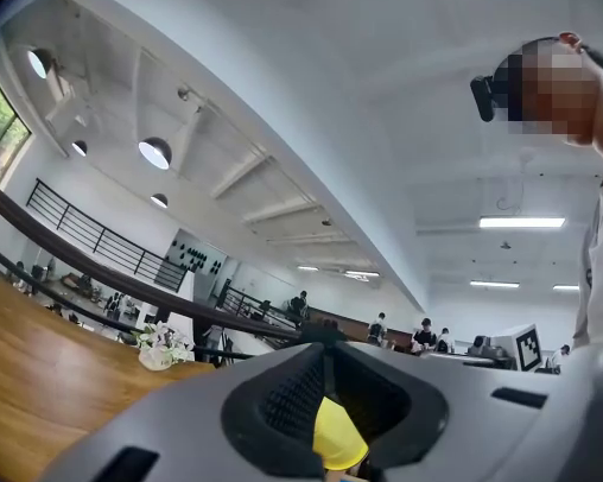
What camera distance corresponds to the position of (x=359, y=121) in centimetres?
191.0

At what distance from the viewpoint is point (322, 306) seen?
657.4cm

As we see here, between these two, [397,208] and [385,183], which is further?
[397,208]

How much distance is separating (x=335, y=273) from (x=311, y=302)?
148.7 centimetres

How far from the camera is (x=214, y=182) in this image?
18.057ft

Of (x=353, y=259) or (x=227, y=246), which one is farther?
(x=227, y=246)

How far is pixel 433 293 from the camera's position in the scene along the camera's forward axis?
4.490 metres

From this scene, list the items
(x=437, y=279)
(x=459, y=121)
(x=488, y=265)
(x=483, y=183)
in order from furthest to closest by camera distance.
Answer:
(x=437, y=279)
(x=488, y=265)
(x=483, y=183)
(x=459, y=121)

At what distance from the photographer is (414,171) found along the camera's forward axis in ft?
8.172

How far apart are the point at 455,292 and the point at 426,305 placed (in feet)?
3.364

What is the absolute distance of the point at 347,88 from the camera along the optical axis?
70.50 inches

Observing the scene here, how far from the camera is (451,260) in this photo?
12.055 ft

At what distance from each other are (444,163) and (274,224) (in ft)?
17.397

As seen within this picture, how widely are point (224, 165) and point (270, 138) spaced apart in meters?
3.993

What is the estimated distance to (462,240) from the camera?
2952 mm

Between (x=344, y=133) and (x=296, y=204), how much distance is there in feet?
9.721

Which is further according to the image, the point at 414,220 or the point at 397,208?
the point at 414,220

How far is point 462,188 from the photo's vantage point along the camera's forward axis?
2198 millimetres

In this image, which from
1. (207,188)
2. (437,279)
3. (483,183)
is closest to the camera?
(483,183)

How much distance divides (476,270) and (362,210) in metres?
4.455

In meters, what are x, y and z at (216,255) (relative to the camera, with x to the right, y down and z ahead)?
(-3.889, 0.647, 7.905)

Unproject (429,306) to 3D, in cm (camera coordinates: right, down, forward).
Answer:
(382.7, 199.3, 437.6)

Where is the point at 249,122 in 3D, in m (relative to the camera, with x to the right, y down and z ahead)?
(-0.379, -0.831, 1.139)
